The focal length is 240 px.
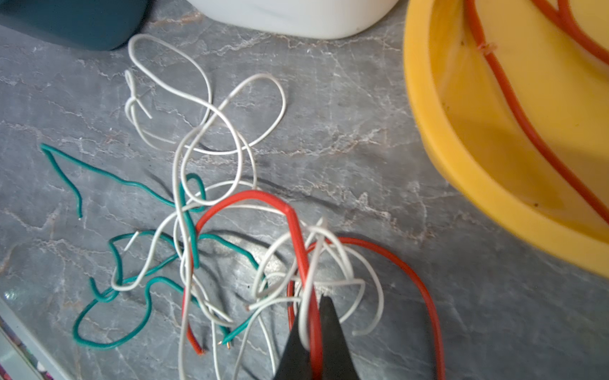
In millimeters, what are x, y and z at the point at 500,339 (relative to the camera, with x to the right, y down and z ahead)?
(85, 60, 103)

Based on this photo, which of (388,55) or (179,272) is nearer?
(388,55)

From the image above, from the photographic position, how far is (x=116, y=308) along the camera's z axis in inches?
7.03

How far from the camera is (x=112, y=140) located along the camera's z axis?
187mm

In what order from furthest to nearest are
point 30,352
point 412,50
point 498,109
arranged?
1. point 30,352
2. point 498,109
3. point 412,50

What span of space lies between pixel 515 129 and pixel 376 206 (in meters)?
0.07

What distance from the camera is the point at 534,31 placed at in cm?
9.6

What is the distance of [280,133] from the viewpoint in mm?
140

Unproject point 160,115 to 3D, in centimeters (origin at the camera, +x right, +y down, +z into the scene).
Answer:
(-10.1, -5.0, 17.1)

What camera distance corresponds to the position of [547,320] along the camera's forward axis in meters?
0.10

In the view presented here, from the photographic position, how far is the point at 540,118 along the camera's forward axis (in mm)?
96

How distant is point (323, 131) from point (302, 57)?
1.74 inches

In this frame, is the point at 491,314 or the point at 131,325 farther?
the point at 131,325

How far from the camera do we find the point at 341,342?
0.236 ft

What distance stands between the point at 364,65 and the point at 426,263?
100 mm

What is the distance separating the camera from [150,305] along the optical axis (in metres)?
0.17

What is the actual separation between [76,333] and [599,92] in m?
0.33

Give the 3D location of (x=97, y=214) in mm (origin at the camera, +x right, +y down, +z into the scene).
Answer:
(-155, 16, 189)

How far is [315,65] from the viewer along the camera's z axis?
134 mm

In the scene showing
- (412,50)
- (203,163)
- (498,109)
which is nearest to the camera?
(412,50)

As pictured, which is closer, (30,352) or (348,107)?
(348,107)

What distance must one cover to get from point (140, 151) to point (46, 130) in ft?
0.37

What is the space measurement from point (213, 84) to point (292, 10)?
7.7cm
